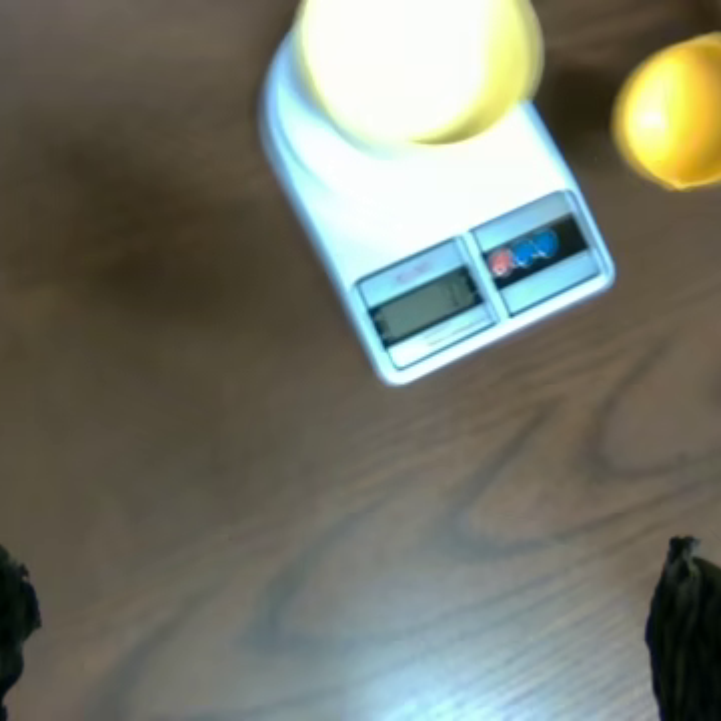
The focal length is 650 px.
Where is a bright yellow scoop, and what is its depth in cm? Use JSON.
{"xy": [707, 113], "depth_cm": 30.3}
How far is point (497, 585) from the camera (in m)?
0.354
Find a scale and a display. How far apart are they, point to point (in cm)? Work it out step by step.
Scale: pixel (449, 227), depth ≈ 36.8 cm
Display: pixel (445, 297), depth ≈ 36.4 cm
Offset across the image ≈ 4.0 cm
Depth offset = 36.8 - 36.4 = 0.4 cm
Distance = √(offset across the image² + depth offset²) = √(4.0² + 0.4²) = 4.0 cm
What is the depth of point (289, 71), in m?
0.361
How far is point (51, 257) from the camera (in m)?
0.369
